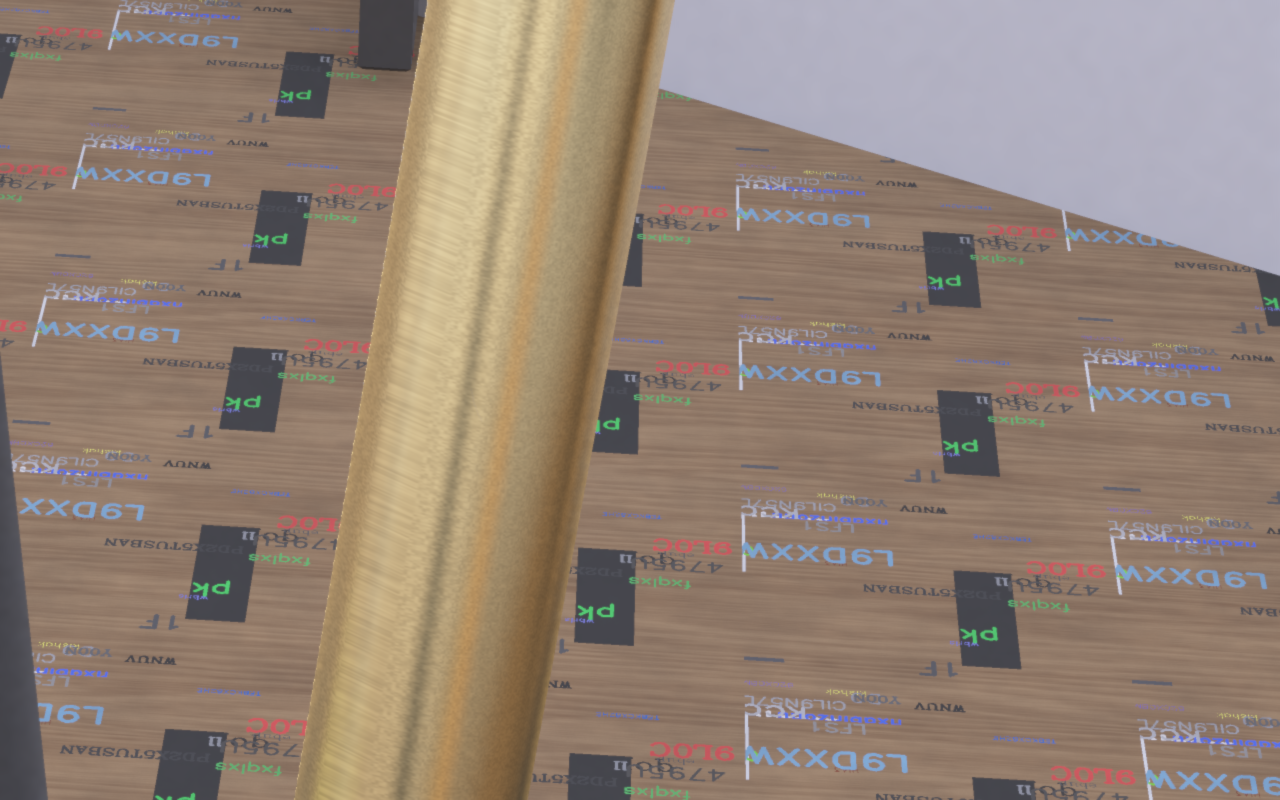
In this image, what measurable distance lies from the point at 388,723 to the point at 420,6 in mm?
2893

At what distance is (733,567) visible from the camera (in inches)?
121.42

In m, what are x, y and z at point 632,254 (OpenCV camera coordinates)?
(-0.005, -0.104, 3.460)

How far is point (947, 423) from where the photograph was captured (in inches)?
128.73

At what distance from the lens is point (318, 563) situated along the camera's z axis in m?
3.055

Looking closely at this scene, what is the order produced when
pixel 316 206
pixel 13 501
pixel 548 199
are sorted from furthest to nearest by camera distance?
pixel 316 206 → pixel 548 199 → pixel 13 501

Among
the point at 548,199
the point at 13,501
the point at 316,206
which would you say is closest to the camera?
the point at 13,501

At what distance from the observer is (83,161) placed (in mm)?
3534

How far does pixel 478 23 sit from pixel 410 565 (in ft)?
0.349

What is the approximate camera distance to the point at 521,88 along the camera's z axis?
0.885 metres

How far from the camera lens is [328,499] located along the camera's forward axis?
312.7 cm

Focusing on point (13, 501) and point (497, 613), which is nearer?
point (13, 501)

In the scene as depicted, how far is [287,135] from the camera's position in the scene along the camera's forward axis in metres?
3.594

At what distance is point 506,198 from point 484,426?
0.045m

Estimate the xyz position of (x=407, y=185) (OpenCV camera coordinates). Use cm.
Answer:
(-4.4, -4.0, 90.4)

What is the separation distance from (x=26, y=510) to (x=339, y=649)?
2185 millimetres

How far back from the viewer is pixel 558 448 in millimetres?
914

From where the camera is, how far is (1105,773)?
9.515ft

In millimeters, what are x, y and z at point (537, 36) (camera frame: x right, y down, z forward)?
(-19, -66, 881)

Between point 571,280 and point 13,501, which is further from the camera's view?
point 571,280

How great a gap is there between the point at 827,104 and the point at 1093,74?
0.228 m

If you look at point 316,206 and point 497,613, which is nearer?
point 497,613
